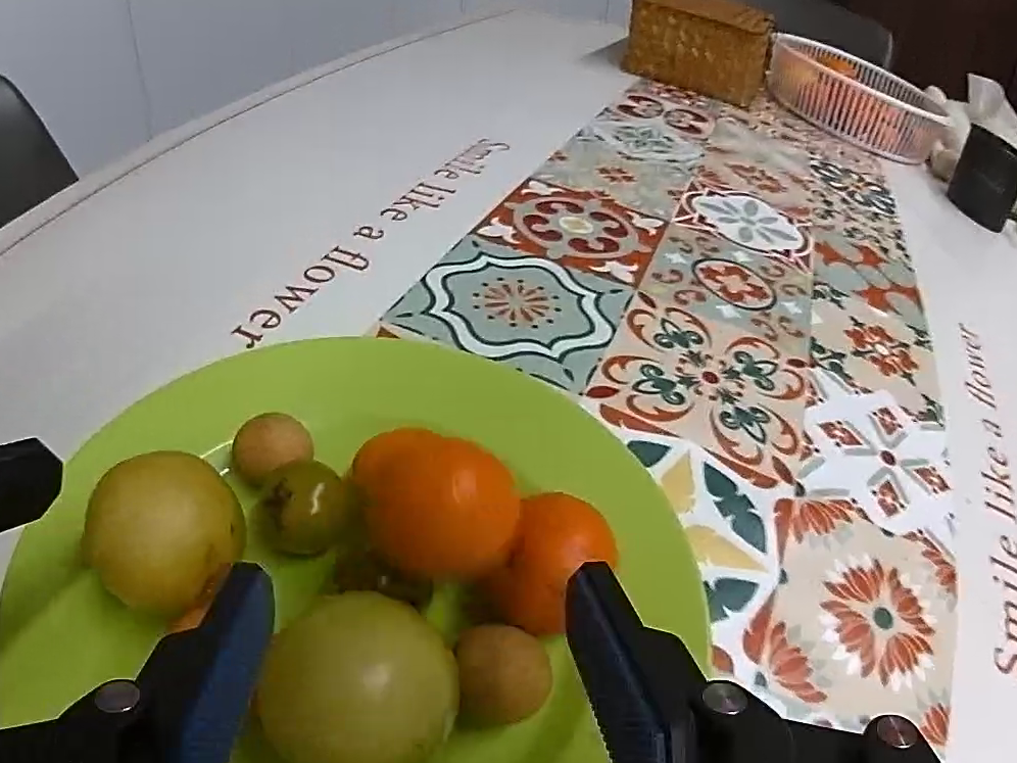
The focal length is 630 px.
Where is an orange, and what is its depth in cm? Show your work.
Position in the image: (441, 506)
Opposite edges: (365, 510), (518, 507)
Size in the image = sqrt((518 - 365)^2 + (510 - 507)^2) = 153 px
True size ≈ 4.0 cm
Depth = focal length * true size / size in the image = 630 * 4.0 / 153 = 16.5 cm
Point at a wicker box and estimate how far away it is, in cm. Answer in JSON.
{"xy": [691, 40], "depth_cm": 55.7}
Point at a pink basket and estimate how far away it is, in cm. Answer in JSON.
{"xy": [856, 100], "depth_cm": 51.3}
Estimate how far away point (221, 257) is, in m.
0.329
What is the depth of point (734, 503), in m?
0.221
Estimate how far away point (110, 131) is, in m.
0.895
